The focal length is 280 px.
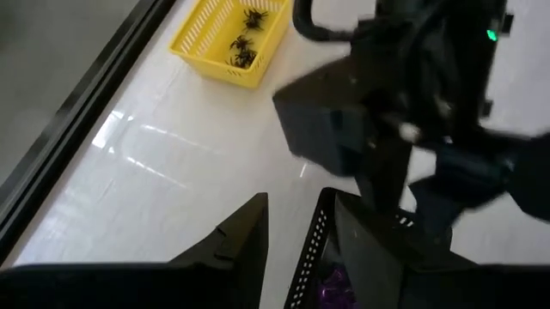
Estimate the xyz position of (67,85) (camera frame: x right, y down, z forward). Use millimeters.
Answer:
(-1140, -390, 1495)

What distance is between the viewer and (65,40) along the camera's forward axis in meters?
1.61

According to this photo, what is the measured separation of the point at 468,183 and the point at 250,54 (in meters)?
0.31

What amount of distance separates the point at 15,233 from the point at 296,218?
1.099 ft

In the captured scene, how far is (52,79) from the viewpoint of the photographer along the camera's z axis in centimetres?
152.2

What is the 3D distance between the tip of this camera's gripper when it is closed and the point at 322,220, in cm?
17.1

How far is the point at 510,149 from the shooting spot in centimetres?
11.1

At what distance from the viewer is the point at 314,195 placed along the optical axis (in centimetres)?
30.6

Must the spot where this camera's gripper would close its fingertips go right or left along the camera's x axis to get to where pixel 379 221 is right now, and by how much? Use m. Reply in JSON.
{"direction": "right", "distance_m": 0.019}

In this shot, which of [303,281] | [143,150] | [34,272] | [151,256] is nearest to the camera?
[34,272]

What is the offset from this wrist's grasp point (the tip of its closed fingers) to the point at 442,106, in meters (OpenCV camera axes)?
(0.064, -0.042, 0.016)

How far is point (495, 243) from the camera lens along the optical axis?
0.27 metres

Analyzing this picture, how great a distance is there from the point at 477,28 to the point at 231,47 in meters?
0.32

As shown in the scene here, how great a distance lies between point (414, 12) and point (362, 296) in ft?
0.38

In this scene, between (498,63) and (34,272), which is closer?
(34,272)

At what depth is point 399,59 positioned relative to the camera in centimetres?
10.7

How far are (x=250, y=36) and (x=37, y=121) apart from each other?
5.286 ft

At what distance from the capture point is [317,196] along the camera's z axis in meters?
0.30

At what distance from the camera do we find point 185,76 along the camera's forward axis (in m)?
0.38

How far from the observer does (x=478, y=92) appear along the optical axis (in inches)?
5.12

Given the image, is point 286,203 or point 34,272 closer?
point 34,272

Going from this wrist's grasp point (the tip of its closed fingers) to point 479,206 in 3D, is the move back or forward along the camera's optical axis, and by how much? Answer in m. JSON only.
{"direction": "forward", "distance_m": 0.020}

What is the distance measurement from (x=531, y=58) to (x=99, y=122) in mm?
549

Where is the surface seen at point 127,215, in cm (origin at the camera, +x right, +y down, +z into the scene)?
(-17.6, 6.9, 32.4)

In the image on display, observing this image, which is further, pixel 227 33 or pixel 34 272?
pixel 227 33

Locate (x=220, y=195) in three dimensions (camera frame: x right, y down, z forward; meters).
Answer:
(-0.065, 0.044, 0.319)

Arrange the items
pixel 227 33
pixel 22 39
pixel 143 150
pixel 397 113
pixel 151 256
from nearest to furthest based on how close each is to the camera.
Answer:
1. pixel 397 113
2. pixel 151 256
3. pixel 143 150
4. pixel 227 33
5. pixel 22 39
